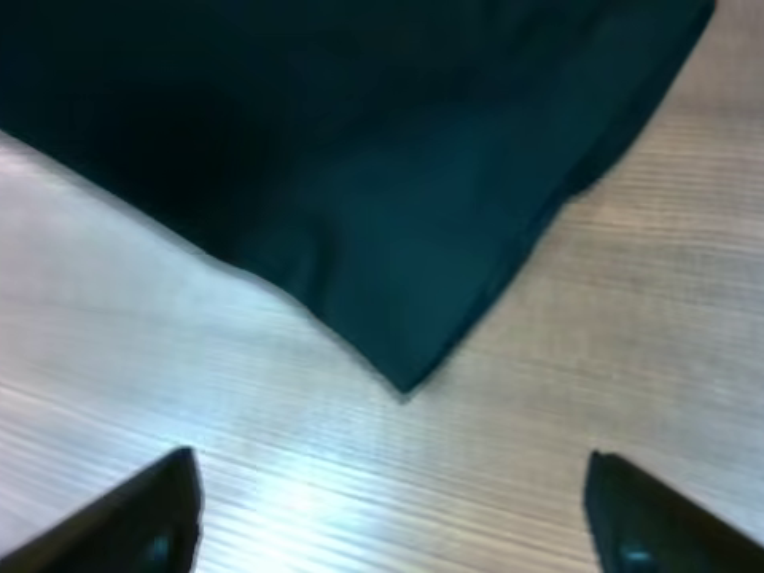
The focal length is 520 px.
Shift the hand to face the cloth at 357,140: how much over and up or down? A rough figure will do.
left 2 centimetres, up 3 centimetres
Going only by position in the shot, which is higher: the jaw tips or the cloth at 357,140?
the cloth at 357,140
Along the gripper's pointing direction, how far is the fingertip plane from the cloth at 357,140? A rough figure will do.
18 centimetres
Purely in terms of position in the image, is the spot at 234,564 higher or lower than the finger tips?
lower
